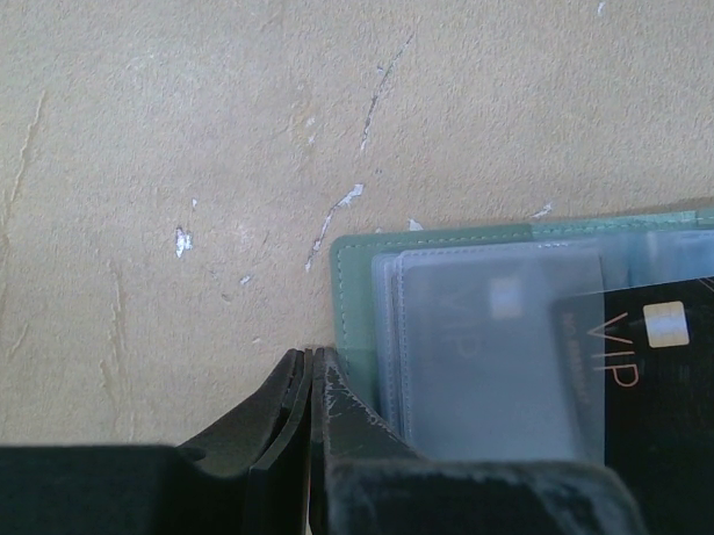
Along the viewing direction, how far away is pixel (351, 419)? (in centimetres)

8.8 centimetres

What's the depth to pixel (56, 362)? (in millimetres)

156 millimetres

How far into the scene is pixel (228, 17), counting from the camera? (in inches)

5.9 inches

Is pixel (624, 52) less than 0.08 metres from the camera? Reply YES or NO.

NO

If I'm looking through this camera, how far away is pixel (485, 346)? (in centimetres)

14.2 centimetres

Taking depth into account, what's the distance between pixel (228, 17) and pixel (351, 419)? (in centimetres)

12.5 centimetres

